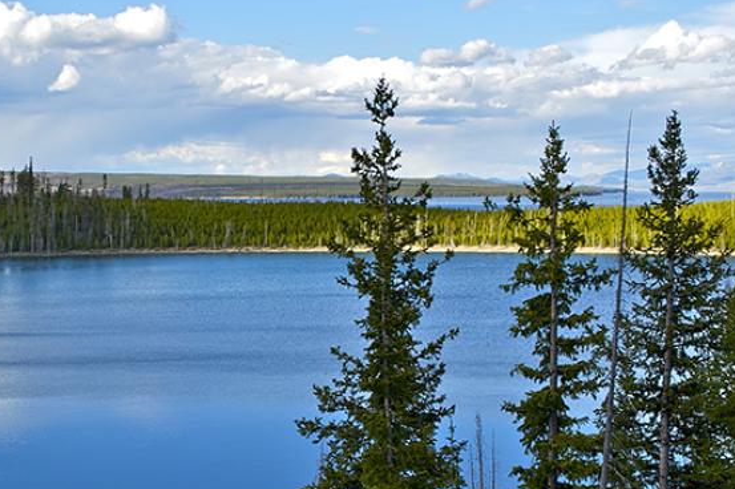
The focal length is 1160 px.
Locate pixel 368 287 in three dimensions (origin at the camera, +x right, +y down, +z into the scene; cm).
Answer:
(0, 71, 1899)

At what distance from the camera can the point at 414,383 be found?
63.6ft

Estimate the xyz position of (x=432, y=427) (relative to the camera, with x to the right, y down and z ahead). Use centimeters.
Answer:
(110, 317, 2016)

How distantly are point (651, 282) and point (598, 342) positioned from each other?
4.81 feet

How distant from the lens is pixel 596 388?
17612 millimetres

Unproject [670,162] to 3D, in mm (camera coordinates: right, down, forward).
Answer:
(4387, -1162, 17907)

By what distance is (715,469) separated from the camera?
58.9 ft

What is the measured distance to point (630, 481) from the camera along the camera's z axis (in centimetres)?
1586

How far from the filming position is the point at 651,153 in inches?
715

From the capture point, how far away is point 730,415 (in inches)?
792

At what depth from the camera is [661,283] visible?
59.9 feet

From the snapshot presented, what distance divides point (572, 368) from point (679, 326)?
181 centimetres

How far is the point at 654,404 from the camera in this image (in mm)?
17219

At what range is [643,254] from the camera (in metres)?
17.0
